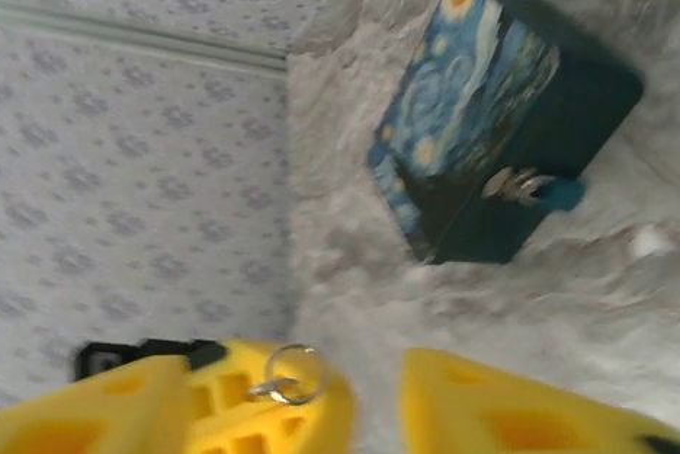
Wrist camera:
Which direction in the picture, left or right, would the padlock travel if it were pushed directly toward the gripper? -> Left
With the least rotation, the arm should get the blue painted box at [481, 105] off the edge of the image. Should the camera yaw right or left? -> Left
